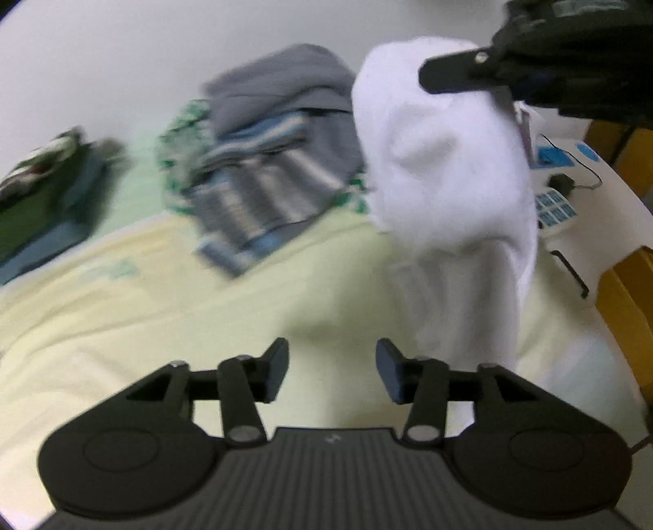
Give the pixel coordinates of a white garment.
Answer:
[445,171]

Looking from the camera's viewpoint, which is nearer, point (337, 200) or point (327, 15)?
point (337, 200)

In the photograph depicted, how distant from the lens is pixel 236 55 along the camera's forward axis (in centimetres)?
36.7

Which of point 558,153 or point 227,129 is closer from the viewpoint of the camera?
point 227,129

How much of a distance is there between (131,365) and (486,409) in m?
0.250

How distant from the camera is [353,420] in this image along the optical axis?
183 millimetres

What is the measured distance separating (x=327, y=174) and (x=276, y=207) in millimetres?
59

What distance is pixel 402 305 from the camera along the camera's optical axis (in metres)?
0.234

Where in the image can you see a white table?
(604, 211)

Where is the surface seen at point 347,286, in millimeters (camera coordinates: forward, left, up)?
(245, -8, -13)

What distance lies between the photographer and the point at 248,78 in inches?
11.23

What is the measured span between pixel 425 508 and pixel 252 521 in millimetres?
29

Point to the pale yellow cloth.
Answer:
(163,326)

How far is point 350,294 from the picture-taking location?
0.241m

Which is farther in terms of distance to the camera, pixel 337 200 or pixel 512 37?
pixel 337 200

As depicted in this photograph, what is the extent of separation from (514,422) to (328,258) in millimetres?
216

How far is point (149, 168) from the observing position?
0.362m

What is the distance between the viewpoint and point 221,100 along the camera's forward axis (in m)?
0.290

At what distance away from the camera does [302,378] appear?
0.201m

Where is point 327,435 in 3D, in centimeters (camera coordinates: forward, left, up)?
(6.0, 0.2, -3.6)
